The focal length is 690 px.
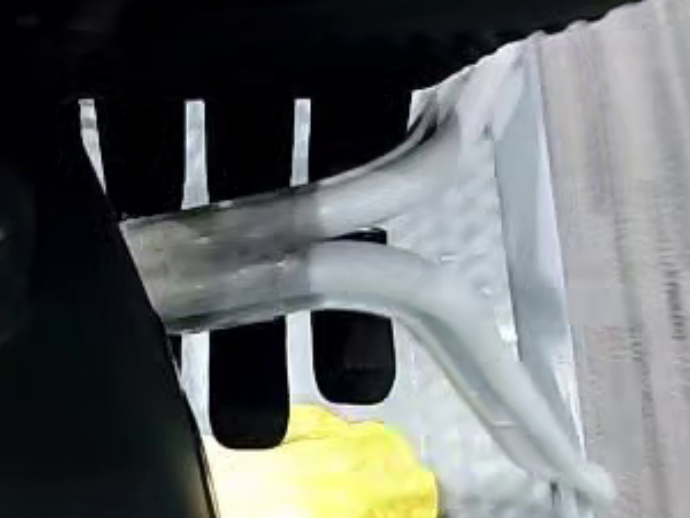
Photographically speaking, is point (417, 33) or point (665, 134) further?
point (665, 134)

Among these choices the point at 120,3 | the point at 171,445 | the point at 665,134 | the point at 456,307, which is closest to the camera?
the point at 120,3

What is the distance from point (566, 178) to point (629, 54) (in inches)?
6.79

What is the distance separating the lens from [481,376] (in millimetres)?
119

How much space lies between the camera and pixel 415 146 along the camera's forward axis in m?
0.097

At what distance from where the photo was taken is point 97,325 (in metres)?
0.064

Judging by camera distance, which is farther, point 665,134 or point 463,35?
point 665,134

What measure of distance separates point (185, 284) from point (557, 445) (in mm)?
91

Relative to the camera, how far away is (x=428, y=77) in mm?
76

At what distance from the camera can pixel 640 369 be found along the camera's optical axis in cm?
65.7

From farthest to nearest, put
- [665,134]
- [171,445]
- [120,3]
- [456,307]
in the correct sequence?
[665,134] → [456,307] → [171,445] → [120,3]

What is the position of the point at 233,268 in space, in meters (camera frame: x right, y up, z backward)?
(-0.015, -0.001, -0.090)

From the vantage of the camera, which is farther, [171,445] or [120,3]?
[171,445]

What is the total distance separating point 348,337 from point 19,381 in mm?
71

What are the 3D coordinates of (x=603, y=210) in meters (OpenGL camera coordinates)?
(0.240, 0.044, -0.741)

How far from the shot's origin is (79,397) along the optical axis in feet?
0.212

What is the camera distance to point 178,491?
0.268 feet

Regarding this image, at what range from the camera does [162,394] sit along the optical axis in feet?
0.249

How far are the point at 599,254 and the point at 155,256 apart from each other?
678 millimetres

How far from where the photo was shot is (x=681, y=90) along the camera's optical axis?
0.807 metres

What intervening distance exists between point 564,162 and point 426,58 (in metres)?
0.739

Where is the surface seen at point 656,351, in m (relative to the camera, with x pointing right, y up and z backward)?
(0.260, -0.081, -0.665)
